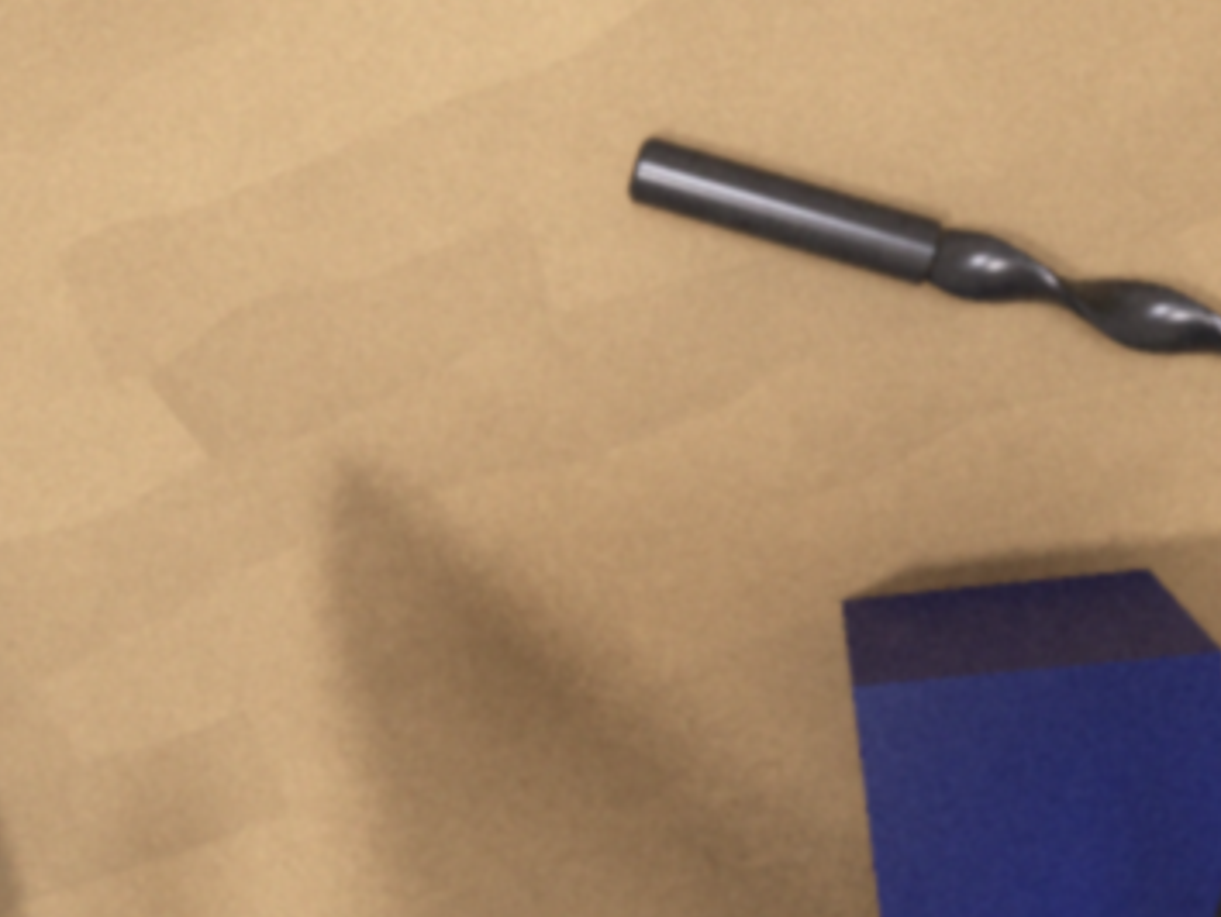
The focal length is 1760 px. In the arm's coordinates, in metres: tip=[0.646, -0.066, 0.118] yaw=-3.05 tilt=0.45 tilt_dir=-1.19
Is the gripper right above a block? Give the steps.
Block: pixel (1043, 791)
Where the gripper would land: (633, 624)
Error right in the image ≈ 0.036 m
Error up in the image ≈ -0.004 m
Image right, in the arm's axes = (cos(yaw), sin(yaw)) = (cos(-3.05), sin(-3.05)) = (-0.996, -0.091)
Image up, in the arm's axes = (-sin(yaw), cos(yaw)) = (0.091, -0.996)
Move = error right × image right + error up × image up = 0.036 × (-0.996, -0.091) + (-0.004) × (0.091, -0.996) = (-0.036, 0.001) m
New position = tip + move = (0.646, -0.066) + (-0.036, 0.001) = (0.610, -0.065) m
Distance to move = √((-0.036)² + 0.001²) = 0.036 m
Lined up (within 0.02 m)? 0.036 ≥ 0.02, so no
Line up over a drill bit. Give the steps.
Drill bit: pixel (953, 260)
Where the gripper would land: (633, 624)
Error right in the image ≈ 0.030 m
Error up in the image ≈ 0.036 m
Image right, in the arm's axes = (cos(yaw), sin(yaw)) = (cos(-3.05), sin(-3.05)) = (-0.996, -0.091)
Image up, in the arm's axes = (-sin(yaw), cos(yaw)) = (0.091, -0.996)
Move = error right × image right + error up × image up = 0.030 × (-0.996, -0.091) + 0.036 × (0.091, -0.996) = (-0.027, -0.039) m
New position = tip + move = (0.646, -0.066) + (-0.027, -0.039) = (0.619, -0.105) m
Distance to move = √((-0.027)² + (-0.039)²) = 0.047 m
Lined up before the move (within 0.02 m)? 0.047 ≥ 0.02, so no
